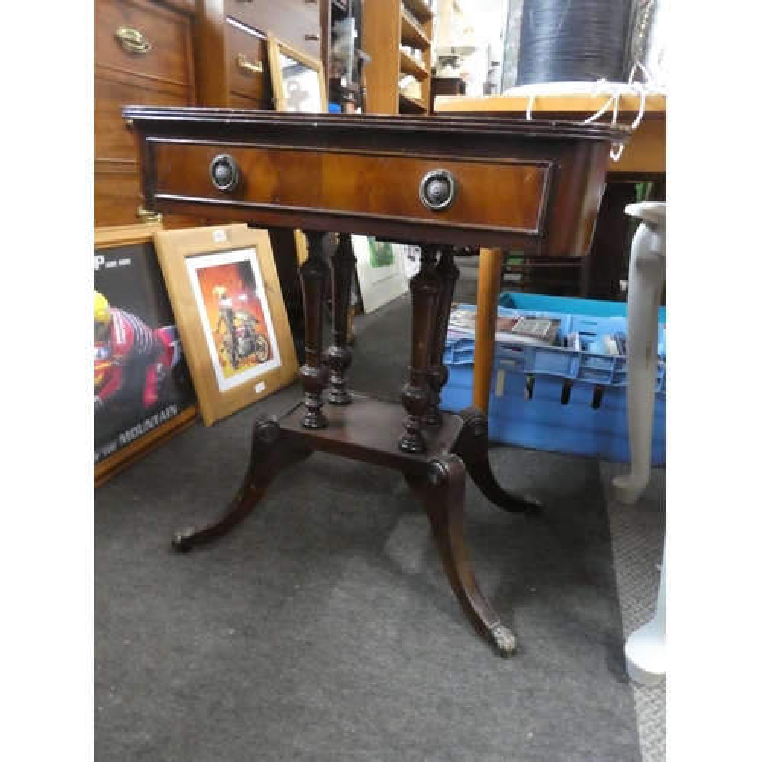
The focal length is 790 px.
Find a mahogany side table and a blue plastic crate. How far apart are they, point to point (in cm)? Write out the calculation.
Mahogany side table: at (401, 208), depth ≈ 87.6 cm
Blue plastic crate: at (558, 387), depth ≈ 153.2 cm
Gap across the image ≈ 38.2 cm
Depth gap = 153.2 − 87.6 = 65.6 cm
Straight-line distance = √(gap across the image² + depth gap²) = √(38.2² + 65.6²) = 75.9 cm
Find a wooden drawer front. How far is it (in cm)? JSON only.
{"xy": [363, 185], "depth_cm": 89.0}
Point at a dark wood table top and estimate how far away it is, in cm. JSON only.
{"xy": [383, 174], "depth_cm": 87.6}
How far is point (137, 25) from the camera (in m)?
1.413
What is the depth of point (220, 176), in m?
0.951
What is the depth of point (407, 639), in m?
1.036
